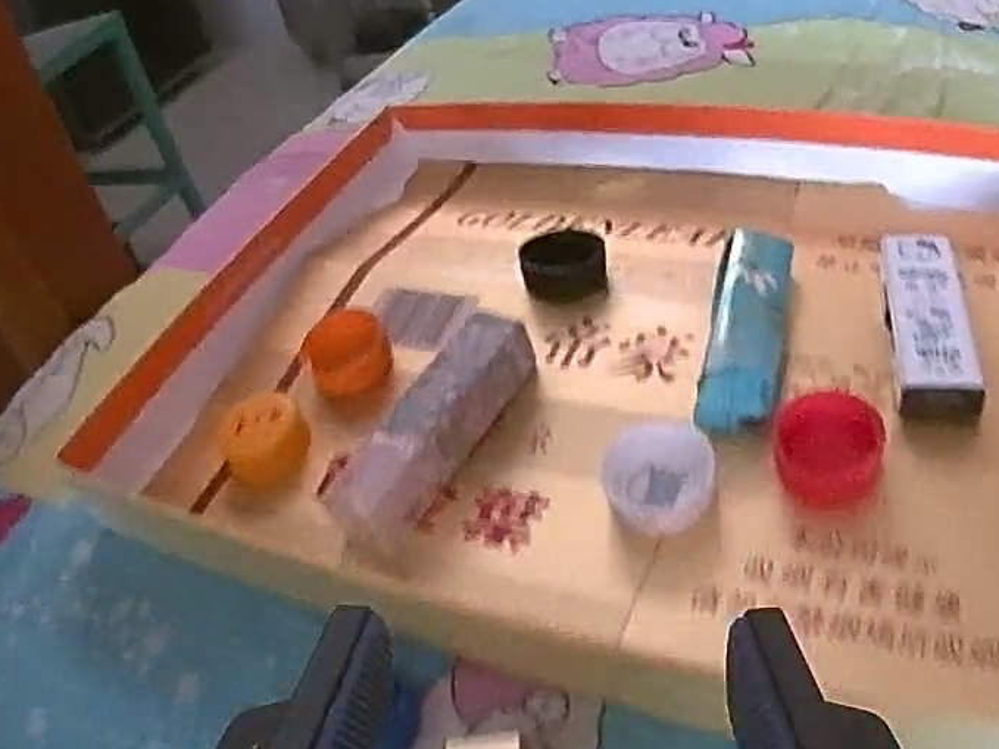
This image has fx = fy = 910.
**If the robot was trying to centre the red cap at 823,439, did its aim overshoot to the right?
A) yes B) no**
B) no

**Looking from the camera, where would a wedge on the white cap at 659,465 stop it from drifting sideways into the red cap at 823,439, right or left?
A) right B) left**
A) right

